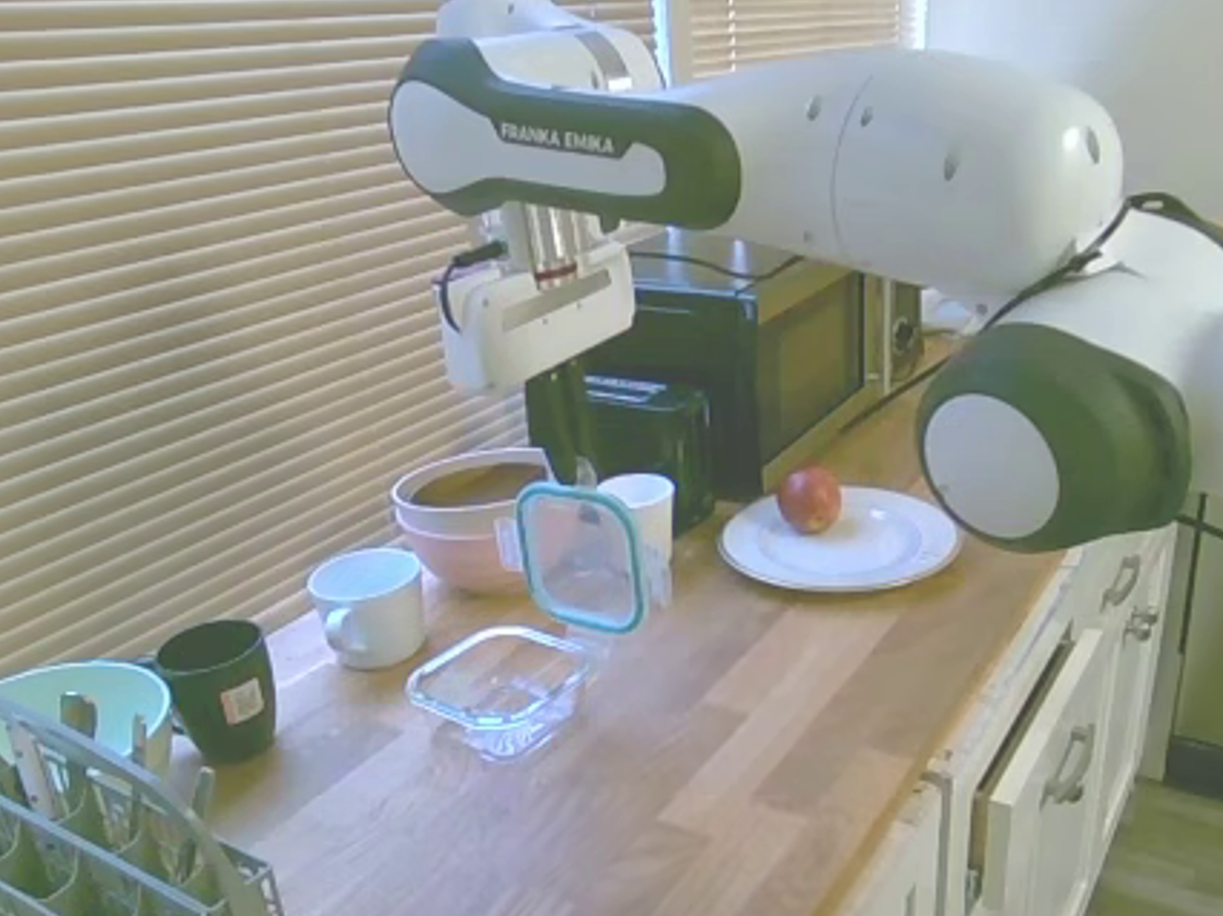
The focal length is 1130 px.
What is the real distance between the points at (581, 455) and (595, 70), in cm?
30.4
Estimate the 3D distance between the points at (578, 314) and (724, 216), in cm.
30.5
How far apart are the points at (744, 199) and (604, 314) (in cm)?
33.5
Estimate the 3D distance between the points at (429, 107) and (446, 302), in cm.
14.7
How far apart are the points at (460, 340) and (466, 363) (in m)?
0.016
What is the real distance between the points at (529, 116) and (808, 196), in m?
0.164
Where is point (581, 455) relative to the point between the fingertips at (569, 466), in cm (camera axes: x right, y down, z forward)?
1.0, -0.8, -0.8
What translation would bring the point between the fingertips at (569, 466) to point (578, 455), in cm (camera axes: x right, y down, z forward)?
0.8, -0.8, -1.2
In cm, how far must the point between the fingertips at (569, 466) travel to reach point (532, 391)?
7.2
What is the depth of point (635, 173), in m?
0.586
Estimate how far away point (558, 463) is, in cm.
90.3
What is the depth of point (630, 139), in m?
0.578
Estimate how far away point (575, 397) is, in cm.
88.6
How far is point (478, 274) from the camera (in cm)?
78.6
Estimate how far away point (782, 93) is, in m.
0.554
